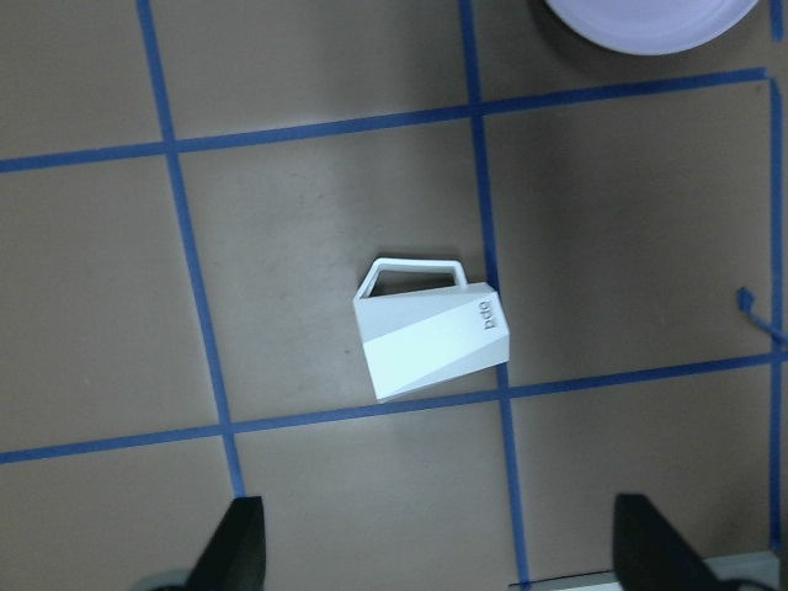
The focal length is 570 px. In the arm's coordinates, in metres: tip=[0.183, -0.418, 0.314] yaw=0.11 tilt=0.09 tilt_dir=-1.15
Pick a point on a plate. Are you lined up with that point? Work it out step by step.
Plate: at (642, 27)
Going straight down, the gripper lands at: (404, 307)
Gap right in the image ≈ 0.182 m
Gap up in the image ≈ 0.203 m
Image right, in the arm's axes = (cos(yaw), sin(yaw)) = (cos(0.11), sin(0.11)) = (0.994, 0.110)
Image up, in the arm's axes = (-sin(yaw), cos(yaw)) = (-0.110, 0.994)
Move = gap right × image right + gap up × image up = 0.182 × (0.994, 0.110) + 0.203 × (-0.110, 0.994) = (0.159, 0.222) m
New position = tip + move = (0.183, -0.418) + (0.159, 0.222) = (0.342, -0.196) m
Distance to move = √(0.159² + 0.222²) = 0.273 m
Lined up (within 0.02 m)? 0.273 ≥ 0.02, so no
